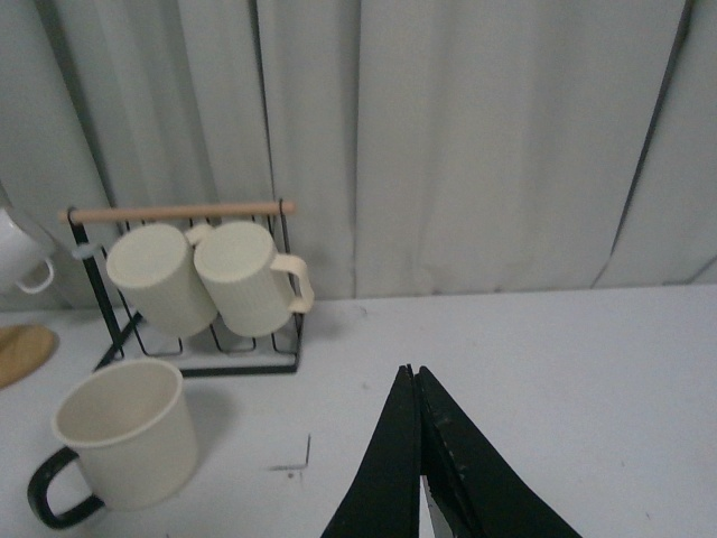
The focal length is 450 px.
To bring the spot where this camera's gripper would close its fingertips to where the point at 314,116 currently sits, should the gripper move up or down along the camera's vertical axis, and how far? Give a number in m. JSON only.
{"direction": "up", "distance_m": 0.193}

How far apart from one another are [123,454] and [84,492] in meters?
0.099

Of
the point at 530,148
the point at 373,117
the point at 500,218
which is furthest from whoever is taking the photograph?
the point at 500,218

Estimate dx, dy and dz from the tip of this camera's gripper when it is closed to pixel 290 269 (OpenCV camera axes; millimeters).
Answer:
(-70, -27, 305)

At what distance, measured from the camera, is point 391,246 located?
573 millimetres

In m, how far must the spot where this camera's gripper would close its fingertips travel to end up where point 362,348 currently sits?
0.439

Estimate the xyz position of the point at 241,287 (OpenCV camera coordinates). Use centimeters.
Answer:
(-10.5, 1.2, 39.9)

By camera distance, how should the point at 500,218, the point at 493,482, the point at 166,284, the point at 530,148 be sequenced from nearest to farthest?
1. the point at 493,482
2. the point at 166,284
3. the point at 530,148
4. the point at 500,218

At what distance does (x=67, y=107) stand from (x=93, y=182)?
0.082 metres

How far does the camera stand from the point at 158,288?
1.303 feet

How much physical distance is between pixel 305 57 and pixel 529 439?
0.427m

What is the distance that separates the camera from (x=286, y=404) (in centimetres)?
45.4

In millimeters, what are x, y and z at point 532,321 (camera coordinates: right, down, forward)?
(224, 60, 574)

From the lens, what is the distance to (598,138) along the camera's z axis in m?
0.497

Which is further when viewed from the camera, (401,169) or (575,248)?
(575,248)

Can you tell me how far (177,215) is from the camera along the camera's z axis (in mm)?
455

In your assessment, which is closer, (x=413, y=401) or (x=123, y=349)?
(x=413, y=401)

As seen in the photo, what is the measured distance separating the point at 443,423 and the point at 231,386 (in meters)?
0.441

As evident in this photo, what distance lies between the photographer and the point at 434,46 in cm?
44.2

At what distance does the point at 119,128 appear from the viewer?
0.481 meters

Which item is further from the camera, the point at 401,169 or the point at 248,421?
the point at 401,169

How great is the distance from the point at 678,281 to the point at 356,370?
1.607ft

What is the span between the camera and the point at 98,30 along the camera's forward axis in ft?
1.410

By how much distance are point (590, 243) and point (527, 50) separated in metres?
0.264

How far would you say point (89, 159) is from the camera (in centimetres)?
49.8

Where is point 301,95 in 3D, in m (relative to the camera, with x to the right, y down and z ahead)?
(-0.060, -0.187, 0.466)

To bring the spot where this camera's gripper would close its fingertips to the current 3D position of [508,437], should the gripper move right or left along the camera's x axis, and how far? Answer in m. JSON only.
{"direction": "right", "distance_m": 0.130}
